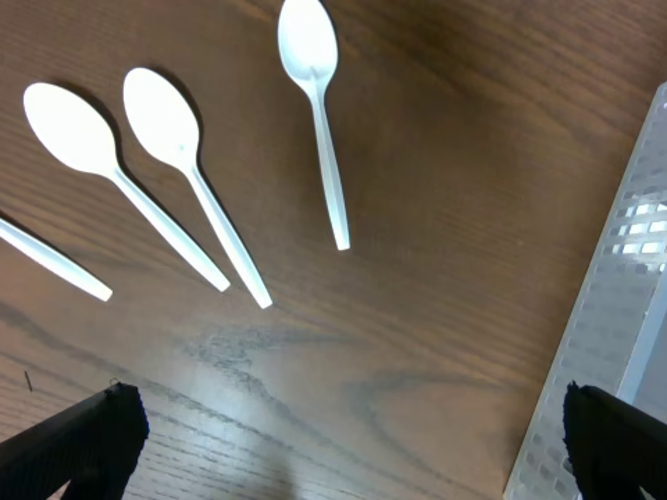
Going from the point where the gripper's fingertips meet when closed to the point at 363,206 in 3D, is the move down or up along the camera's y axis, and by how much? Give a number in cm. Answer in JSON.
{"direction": "up", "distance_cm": 6.3}

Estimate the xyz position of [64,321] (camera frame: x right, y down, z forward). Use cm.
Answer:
(-17.1, 4.6, 29.1)

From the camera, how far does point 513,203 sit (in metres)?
0.310

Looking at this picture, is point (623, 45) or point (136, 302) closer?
point (136, 302)

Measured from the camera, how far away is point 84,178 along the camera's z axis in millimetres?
292

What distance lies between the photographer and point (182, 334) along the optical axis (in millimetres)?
295

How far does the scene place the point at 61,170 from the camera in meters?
0.292

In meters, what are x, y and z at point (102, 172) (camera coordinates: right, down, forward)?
(-0.146, -0.049, 0.289)

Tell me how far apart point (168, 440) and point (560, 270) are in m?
0.289

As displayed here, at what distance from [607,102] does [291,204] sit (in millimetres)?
238

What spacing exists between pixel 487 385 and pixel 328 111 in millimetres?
216

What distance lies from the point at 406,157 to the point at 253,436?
0.212 meters

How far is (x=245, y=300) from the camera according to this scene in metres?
0.298

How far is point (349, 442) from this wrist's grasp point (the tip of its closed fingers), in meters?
0.227

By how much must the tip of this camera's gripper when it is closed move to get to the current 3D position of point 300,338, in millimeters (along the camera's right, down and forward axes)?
(-24, 24, 205)

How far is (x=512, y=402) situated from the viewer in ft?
1.010

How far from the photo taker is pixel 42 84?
0.282 metres

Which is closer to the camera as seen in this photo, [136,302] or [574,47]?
[136,302]

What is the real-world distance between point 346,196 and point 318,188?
0.063 ft

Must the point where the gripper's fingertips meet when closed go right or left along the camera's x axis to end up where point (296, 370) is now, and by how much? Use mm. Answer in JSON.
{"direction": "left", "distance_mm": 27}

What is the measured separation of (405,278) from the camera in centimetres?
30.4

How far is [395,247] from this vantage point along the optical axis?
0.304m

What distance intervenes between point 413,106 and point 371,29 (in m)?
0.059

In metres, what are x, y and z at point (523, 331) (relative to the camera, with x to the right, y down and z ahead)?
(0.132, 0.057, 0.309)
